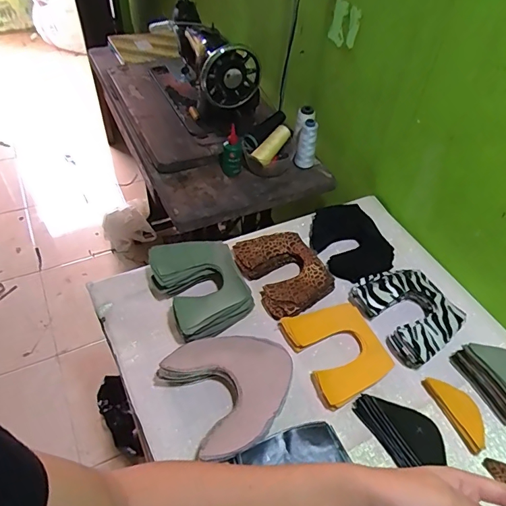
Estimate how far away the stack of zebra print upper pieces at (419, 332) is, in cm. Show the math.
Edge pixels: (364, 277), (439, 351)
Real span ≈ 17.3 cm
Span in pixels = √((439 − 364)² + (351 − 277)²) = 105 px
Focal length ≈ 430 px
Depth = focal length × real span ÷ span in pixels = 430 × 17.3 ÷ 105 = 70.8 cm
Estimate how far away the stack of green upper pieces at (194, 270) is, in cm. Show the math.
Edge pixels: (169, 244), (215, 335)
Real span ≈ 17.0 cm
Span in pixels = √((215 − 169)² + (335 − 244)²) = 102 px
Depth = focal length × real span ÷ span in pixels = 430 × 17.0 ÷ 102 = 71.7 cm
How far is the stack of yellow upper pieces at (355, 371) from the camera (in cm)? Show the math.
Edge pixels: (284, 317), (338, 408)
Real span ≈ 16.3 cm
Span in pixels = √((338 − 284)² + (408 − 317)²) = 106 px
Depth = focal length × real span ÷ span in pixels = 430 × 16.3 ÷ 106 = 66.1 cm
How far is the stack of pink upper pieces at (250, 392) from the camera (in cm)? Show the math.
Edge pixels: (154, 381), (291, 381)
Real span ≈ 19.3 cm
Span in pixels = 291 − 154 = 137 px
Depth = focal length × real span ÷ span in pixels = 430 × 19.3 ÷ 137 = 60.6 cm
